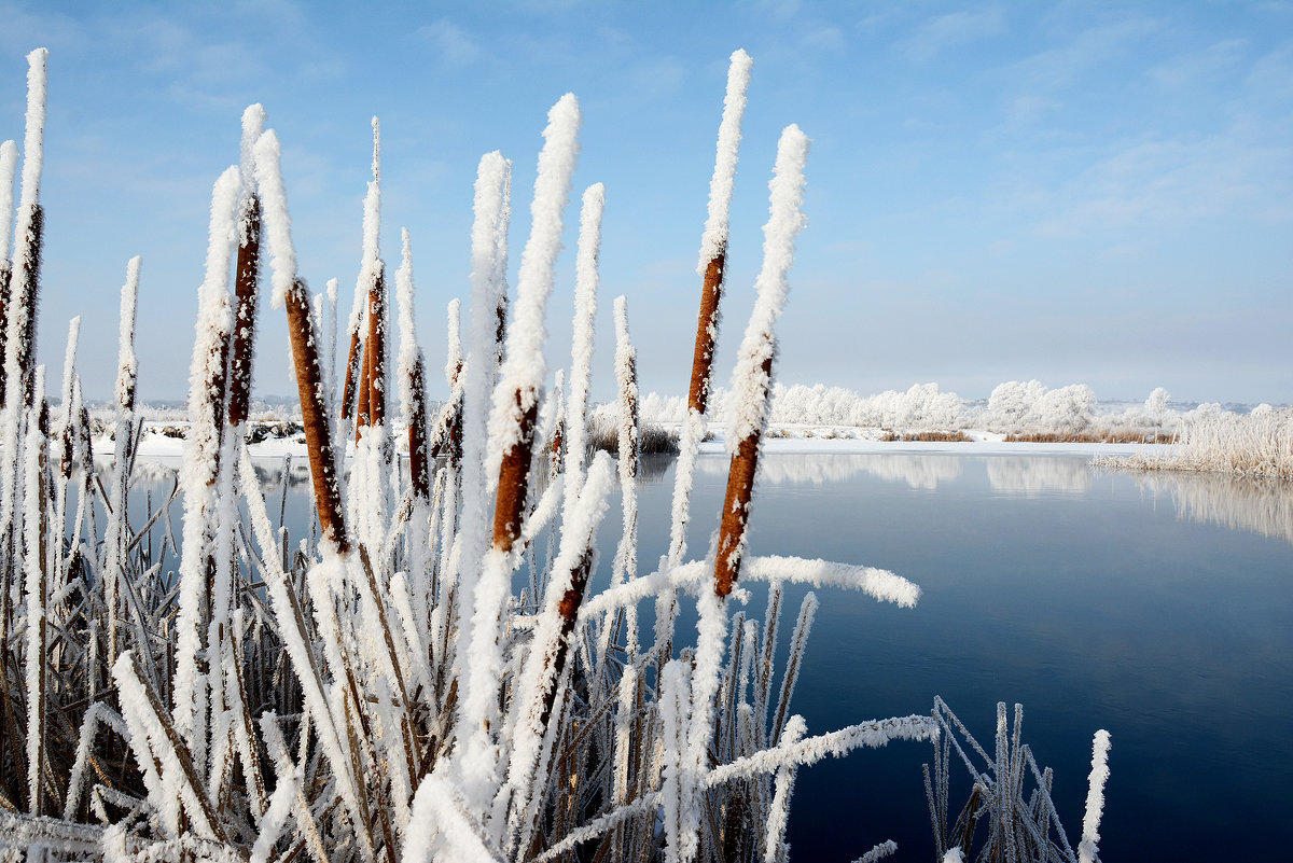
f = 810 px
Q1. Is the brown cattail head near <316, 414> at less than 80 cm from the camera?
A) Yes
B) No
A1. A

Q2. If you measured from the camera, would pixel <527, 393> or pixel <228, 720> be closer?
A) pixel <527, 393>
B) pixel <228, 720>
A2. A

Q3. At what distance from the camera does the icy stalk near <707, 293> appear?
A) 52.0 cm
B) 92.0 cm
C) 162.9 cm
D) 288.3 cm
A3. A

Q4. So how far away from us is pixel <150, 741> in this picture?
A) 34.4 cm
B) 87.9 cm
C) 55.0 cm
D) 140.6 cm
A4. C

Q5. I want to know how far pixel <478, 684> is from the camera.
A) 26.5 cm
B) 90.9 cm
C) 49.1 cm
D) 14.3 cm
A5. C

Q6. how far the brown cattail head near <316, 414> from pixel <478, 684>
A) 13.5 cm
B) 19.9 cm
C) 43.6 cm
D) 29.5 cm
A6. B

